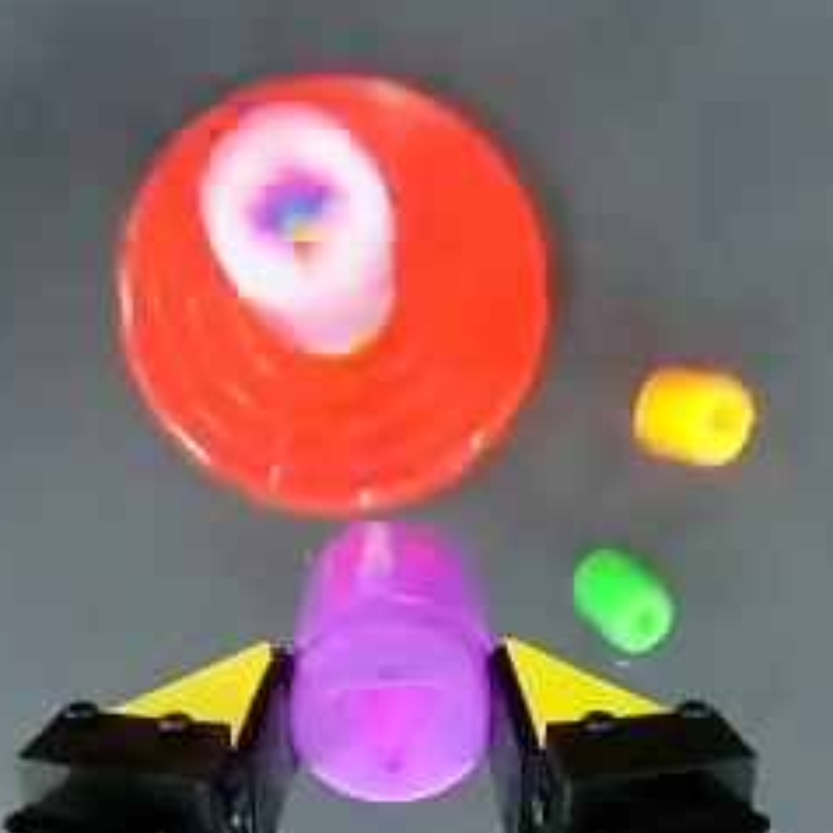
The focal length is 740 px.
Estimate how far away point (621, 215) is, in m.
0.302
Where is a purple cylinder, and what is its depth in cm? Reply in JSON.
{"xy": [393, 663], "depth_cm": 10.2}
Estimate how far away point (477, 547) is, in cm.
30.9
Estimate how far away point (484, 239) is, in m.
0.278
